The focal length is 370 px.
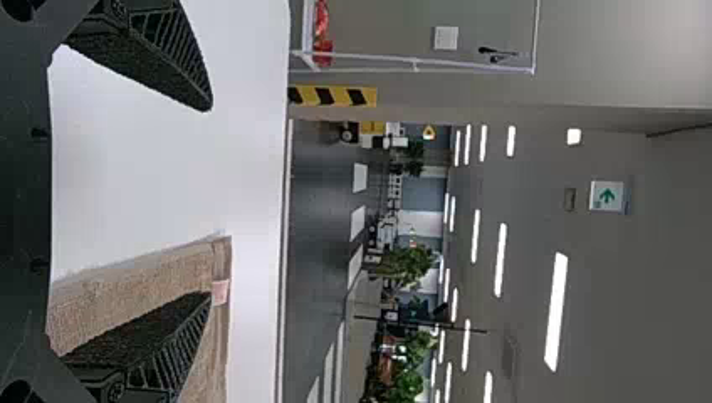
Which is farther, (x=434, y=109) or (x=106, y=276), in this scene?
(x=434, y=109)

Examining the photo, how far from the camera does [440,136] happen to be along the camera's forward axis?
9.906m

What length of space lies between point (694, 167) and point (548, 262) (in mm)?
2345

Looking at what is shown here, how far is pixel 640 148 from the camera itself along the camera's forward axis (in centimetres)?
267.5

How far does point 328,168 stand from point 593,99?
10.580 feet

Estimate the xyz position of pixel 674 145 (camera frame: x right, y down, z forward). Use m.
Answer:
(2.059, -0.355, 2.330)

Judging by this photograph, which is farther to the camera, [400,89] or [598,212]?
[598,212]

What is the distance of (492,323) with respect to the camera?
6.540 metres

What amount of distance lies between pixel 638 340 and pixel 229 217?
318.6cm

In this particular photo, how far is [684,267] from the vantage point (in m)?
2.201

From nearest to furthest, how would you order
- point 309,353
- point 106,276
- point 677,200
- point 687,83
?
point 106,276
point 687,83
point 677,200
point 309,353

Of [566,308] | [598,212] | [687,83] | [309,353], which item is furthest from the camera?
[309,353]

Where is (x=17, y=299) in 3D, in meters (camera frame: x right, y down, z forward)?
(-0.093, 0.027, 0.099)

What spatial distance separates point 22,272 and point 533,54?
6.670ft

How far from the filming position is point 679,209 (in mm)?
2259

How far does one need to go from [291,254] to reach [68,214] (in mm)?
3233

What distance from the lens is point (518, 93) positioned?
1942 millimetres

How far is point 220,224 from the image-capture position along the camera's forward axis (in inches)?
16.47

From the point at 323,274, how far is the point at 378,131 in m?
2.082

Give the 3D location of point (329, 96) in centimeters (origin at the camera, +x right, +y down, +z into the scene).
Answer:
(-15.2, -60.4, 212.1)

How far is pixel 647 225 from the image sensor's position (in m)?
2.559

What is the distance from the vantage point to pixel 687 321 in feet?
7.035

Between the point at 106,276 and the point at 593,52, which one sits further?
the point at 593,52
